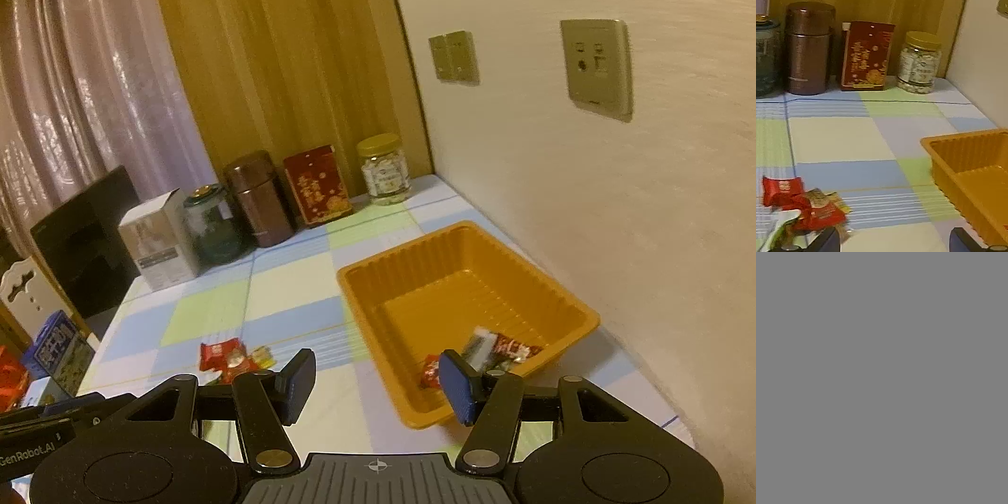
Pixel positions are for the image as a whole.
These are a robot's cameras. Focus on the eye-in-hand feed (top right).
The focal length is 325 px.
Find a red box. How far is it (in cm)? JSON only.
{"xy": [867, 54], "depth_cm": 69.9}
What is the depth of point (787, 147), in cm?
53.2
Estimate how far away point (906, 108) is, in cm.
72.2
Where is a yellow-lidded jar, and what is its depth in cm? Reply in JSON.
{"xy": [920, 62], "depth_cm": 75.3}
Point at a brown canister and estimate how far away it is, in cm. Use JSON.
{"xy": [809, 48], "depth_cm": 64.0}
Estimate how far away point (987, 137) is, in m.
0.558
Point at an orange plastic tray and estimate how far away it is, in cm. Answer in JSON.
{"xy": [965, 139], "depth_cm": 53.1}
